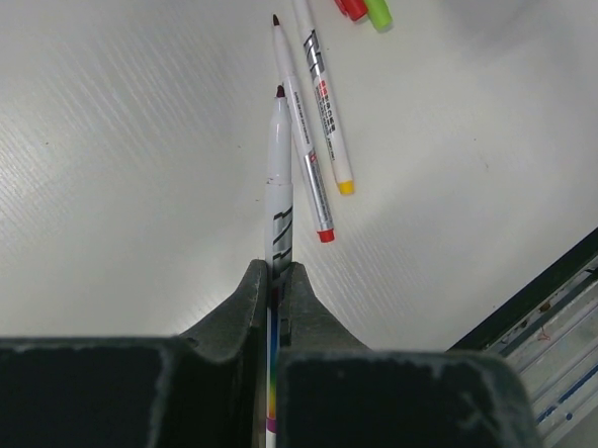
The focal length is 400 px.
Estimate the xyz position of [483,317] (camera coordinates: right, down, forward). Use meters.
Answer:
(0.132, 0.067, 0.282)

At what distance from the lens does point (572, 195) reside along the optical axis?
293 millimetres

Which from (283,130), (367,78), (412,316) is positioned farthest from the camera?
(412,316)

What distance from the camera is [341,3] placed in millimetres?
234

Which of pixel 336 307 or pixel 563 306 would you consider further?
pixel 563 306

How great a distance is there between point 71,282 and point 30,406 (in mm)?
208

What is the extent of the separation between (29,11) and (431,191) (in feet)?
0.81

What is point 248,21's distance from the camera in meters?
0.22

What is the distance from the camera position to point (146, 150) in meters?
0.21

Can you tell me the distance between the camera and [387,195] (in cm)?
25.4

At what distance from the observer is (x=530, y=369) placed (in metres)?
0.30

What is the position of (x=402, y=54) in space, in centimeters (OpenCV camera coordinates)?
(6.5, -10.7, 24.9)

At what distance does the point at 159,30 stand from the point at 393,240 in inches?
7.26

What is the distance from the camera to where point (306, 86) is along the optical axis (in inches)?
9.21

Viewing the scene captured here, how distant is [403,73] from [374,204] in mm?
85

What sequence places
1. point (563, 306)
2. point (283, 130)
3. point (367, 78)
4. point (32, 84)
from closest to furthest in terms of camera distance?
1. point (283, 130)
2. point (32, 84)
3. point (367, 78)
4. point (563, 306)

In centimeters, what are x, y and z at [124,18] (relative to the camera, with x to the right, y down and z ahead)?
(-9.2, -10.9, 20.7)

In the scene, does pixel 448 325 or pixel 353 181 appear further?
pixel 448 325

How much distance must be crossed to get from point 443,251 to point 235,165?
0.15 metres

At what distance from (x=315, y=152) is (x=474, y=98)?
0.388ft

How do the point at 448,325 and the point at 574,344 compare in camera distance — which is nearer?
the point at 448,325

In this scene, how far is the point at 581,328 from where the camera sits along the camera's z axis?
0.31 metres

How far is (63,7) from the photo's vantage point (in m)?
0.20
